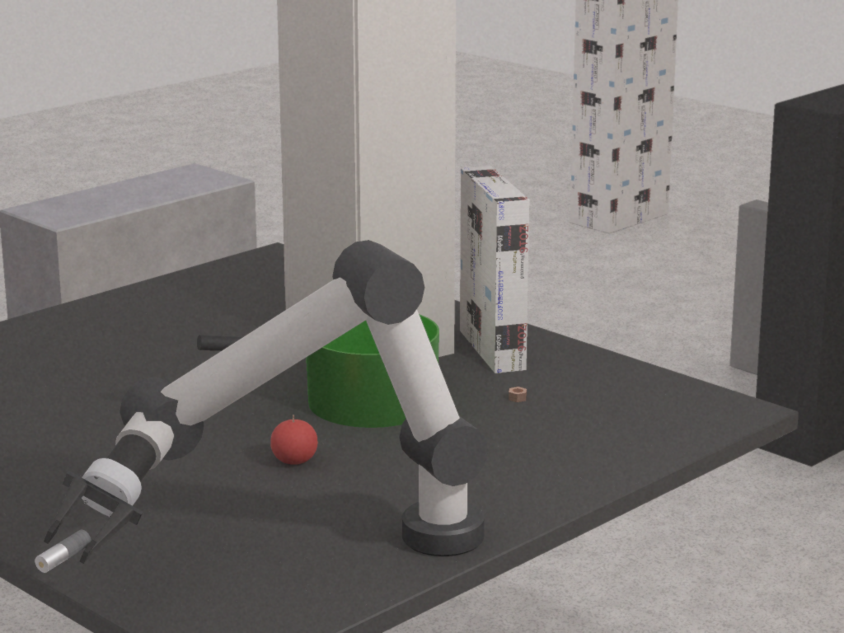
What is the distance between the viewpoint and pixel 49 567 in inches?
83.11

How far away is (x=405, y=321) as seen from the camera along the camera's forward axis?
223.6cm

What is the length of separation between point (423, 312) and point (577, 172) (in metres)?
3.302

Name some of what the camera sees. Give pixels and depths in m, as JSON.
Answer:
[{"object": "nut", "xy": [518, 394], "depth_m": 2.820}, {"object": "box", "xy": [494, 268], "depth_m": 2.887}]

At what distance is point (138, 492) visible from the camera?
2.239 meters

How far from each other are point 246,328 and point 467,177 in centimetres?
46.1

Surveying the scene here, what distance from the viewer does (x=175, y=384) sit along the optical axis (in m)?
2.328

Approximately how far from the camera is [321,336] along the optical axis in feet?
7.373

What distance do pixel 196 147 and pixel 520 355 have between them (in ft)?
14.567

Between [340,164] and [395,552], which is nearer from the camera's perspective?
[395,552]

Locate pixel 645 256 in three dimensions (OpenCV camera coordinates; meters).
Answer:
(0.707, -0.189, 5.933)

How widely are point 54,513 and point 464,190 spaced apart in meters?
0.900

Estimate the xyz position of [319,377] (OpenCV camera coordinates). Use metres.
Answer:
(-0.150, 0.090, 2.746)

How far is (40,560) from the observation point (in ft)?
6.933

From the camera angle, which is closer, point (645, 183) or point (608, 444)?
point (608, 444)

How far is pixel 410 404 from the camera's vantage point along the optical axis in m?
2.292

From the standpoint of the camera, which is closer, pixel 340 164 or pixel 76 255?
pixel 340 164

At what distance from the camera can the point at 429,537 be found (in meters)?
2.344
